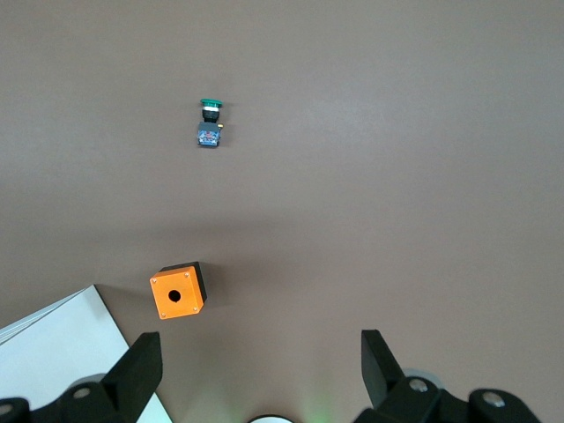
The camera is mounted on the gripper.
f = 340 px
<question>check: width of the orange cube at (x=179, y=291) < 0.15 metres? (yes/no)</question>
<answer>yes</answer>
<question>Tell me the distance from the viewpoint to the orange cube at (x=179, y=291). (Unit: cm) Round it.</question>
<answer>59</answer>
